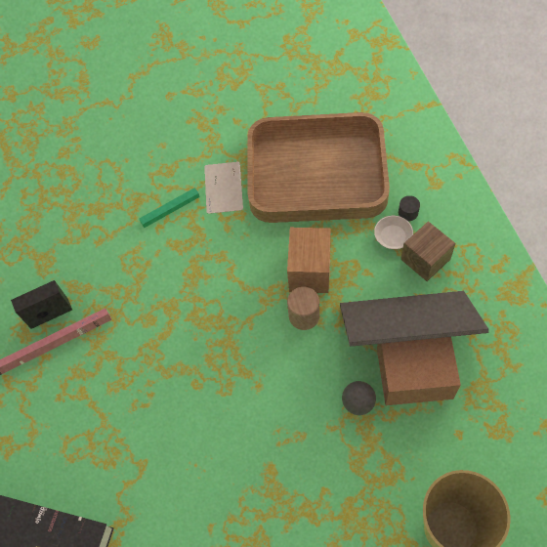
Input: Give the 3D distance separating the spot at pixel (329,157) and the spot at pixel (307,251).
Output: 8.0 inches
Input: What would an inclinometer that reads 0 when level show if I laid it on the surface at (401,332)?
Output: 40 degrees
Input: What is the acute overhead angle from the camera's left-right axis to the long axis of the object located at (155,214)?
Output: 32 degrees
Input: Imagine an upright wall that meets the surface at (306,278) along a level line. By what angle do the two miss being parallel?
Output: 0 degrees
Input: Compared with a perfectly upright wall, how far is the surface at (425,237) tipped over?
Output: 90 degrees
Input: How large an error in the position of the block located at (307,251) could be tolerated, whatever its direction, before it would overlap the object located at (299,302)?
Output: 0.6 inches
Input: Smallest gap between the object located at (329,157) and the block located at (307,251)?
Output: 1.8 inches
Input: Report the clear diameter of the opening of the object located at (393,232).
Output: 2.0 inches
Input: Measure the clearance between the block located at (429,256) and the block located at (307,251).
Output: 3.9 inches
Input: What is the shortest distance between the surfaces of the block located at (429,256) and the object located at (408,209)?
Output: 1.3 inches
